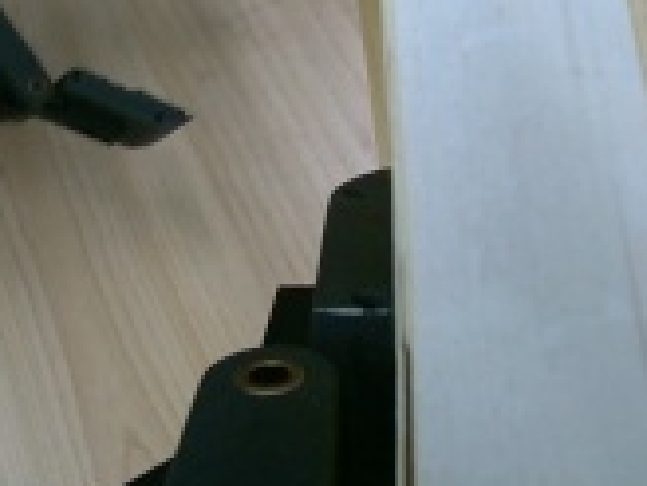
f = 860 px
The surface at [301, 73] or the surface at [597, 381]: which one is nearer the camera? surface at [597, 381]
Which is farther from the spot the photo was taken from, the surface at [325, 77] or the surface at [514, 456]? surface at [325, 77]
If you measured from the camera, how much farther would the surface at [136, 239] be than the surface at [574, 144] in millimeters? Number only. 232
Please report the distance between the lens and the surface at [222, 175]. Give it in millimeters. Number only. 308
